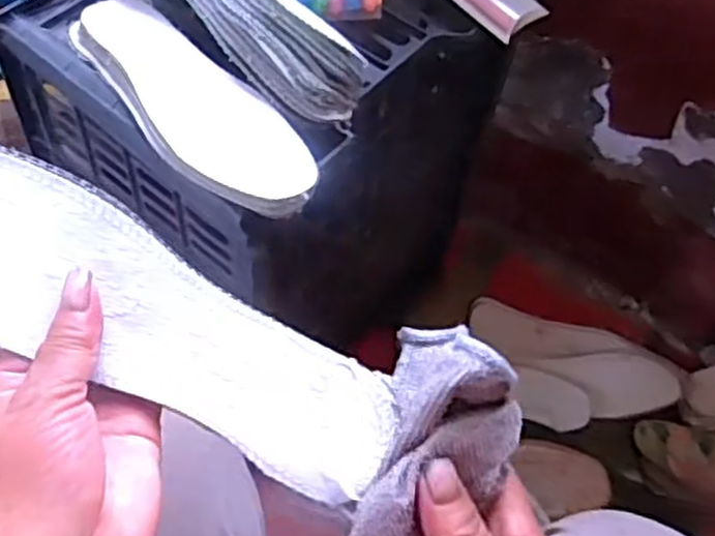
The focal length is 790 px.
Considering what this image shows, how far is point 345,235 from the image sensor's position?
2.254ft

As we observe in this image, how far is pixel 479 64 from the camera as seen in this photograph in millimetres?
659

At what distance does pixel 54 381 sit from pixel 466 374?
0.505ft

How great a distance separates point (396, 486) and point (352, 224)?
16.10 inches

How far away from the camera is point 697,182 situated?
0.86 m

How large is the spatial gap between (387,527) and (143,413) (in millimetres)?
114

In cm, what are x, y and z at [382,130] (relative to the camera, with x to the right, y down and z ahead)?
(1.7, -10.7, 60.7)

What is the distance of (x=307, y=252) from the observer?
63.8 cm

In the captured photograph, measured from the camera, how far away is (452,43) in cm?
60.8

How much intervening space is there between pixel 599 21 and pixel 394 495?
622 mm

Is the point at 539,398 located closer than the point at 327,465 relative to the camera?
No

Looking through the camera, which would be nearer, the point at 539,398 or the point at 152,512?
the point at 152,512

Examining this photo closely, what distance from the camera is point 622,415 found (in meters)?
0.91

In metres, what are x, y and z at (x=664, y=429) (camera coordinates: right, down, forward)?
(0.332, 0.173, 0.928)

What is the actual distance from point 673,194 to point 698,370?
9.22 inches

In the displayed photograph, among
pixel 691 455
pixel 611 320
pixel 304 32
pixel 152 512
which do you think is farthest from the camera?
pixel 611 320

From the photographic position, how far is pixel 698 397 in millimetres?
959

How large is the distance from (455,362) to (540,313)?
78.6 cm

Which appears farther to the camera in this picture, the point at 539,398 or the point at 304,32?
the point at 539,398

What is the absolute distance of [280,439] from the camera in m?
0.33

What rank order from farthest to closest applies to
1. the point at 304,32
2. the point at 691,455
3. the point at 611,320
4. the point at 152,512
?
the point at 611,320
the point at 691,455
the point at 304,32
the point at 152,512

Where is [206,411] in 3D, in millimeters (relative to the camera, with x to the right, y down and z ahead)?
(-64, 59, 333)

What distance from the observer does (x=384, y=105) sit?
23.17 inches
